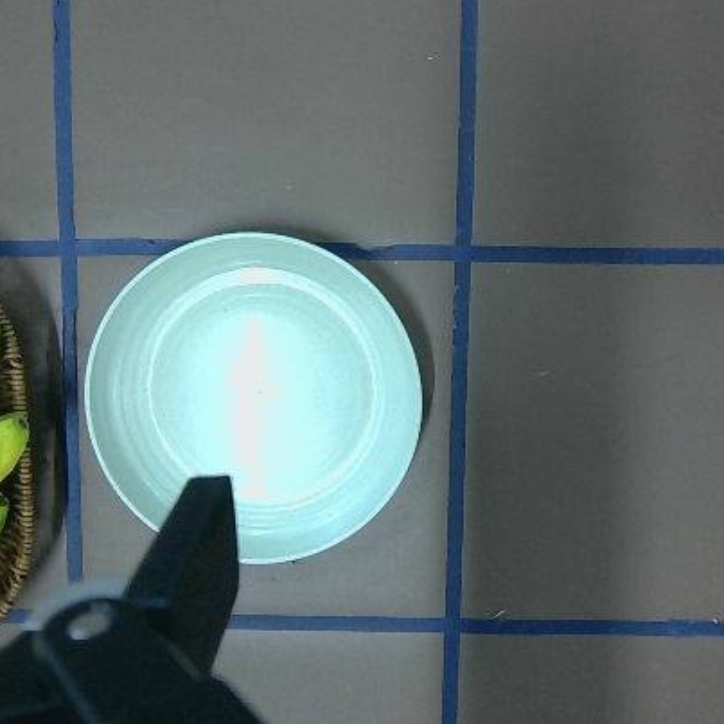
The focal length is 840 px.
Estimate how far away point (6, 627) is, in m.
0.535
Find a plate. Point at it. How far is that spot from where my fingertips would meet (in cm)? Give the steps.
Where the fingertips would meet: pixel (486, 494), depth ~ 15.9 cm
Plate: pixel (250, 360), depth ~ 51.1 cm
Ahead = object depth - fingertip depth = 51.1 - 15.9 = 35.2 cm
Right of the fingertips ~ -11.8 cm
Down from the fingertips ~ 0.4 cm
Distance = sqrt(ahead**2 + right**2 + down**2) = sqrt(35.2**2 + (-11.8)**2 + 0.4**2) = 37.1 cm
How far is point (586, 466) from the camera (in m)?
0.522
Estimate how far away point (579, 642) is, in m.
0.534
